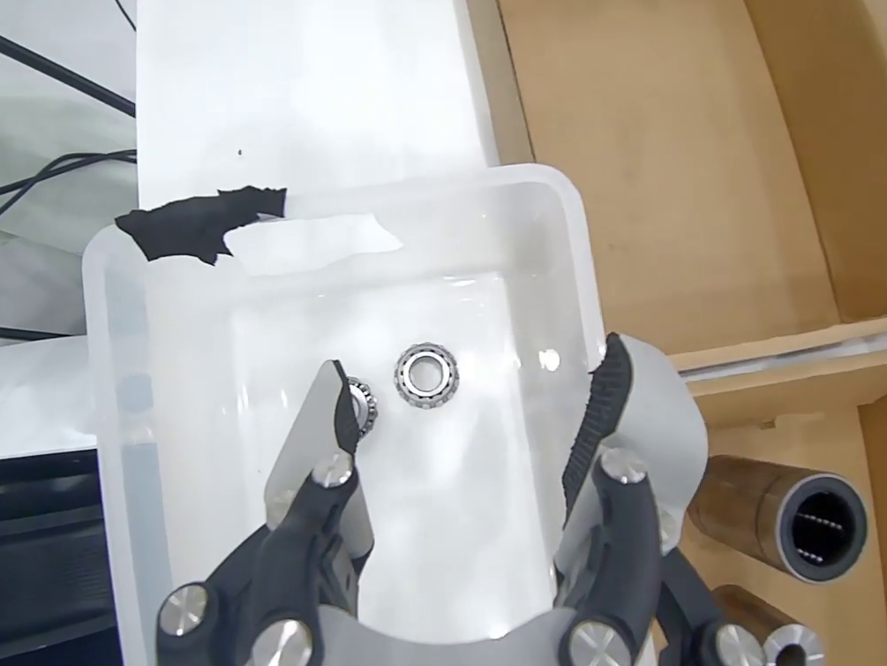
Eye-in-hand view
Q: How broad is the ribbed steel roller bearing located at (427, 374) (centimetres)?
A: Close to 3.6 cm.
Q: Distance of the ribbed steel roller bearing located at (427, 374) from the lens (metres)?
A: Around 0.248 m.
